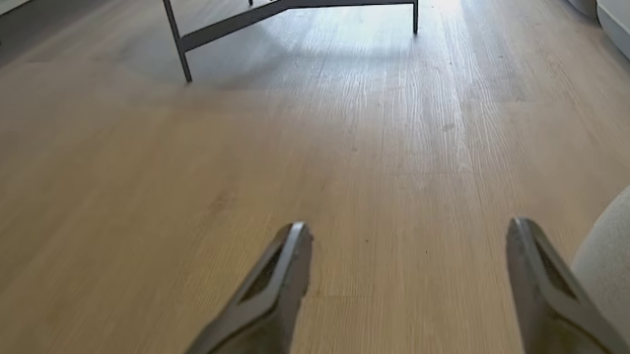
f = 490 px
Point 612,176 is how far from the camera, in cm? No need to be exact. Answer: It's 79 cm away.
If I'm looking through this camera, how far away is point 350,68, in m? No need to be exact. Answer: About 1.29 m.
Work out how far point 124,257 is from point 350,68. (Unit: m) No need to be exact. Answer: It comes to 0.73 m.
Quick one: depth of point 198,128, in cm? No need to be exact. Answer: 112 cm.
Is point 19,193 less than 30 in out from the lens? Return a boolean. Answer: false
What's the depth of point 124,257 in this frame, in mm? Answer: It's 817 mm away.
